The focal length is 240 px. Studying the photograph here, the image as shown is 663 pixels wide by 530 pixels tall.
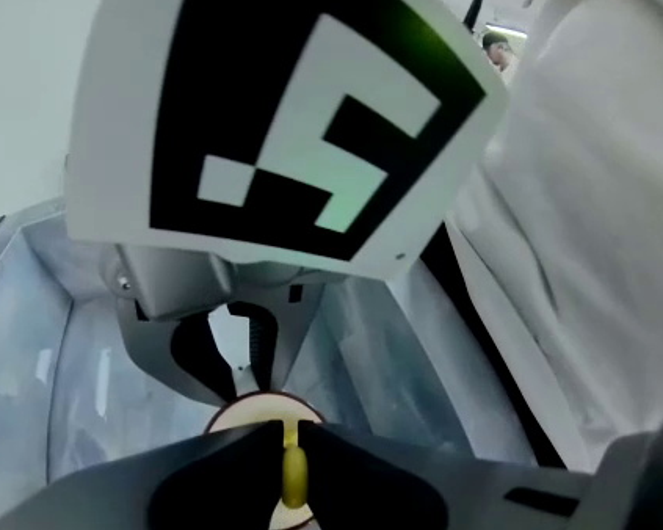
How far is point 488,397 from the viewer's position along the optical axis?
0.124 m

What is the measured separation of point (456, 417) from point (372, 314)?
0.097m

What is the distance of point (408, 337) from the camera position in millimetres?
151

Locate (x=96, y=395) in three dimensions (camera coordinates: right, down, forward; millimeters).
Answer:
(-243, 130, 147)

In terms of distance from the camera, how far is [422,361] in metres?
0.139

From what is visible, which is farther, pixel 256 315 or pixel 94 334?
pixel 94 334

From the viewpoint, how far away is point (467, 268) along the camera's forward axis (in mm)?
167

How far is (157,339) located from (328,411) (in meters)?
0.175

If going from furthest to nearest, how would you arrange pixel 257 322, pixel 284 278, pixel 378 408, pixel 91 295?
pixel 91 295
pixel 378 408
pixel 257 322
pixel 284 278

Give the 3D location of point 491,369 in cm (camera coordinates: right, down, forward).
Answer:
(11.0, 6.5, 13.9)

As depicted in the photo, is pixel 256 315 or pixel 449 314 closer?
pixel 256 315

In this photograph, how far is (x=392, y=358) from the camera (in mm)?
167

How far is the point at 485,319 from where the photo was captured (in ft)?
0.479

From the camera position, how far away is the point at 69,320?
0.189 meters

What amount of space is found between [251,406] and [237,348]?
0.128 meters

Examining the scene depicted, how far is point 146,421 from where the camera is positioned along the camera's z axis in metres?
0.150

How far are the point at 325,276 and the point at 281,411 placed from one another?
81 mm

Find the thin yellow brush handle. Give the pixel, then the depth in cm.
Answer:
(292, 475), 5.4 cm
